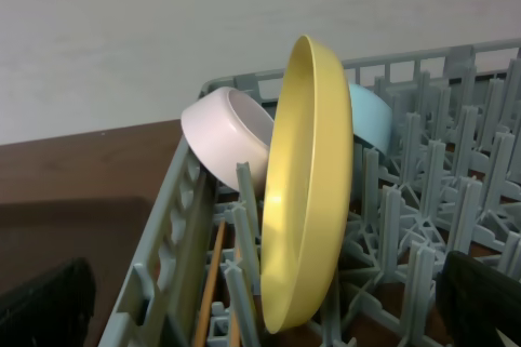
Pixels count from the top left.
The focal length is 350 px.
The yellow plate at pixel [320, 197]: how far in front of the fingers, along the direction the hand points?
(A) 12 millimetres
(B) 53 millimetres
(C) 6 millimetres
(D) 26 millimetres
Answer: (B) 53 millimetres
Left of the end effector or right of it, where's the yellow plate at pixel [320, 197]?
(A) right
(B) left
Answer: (A) right
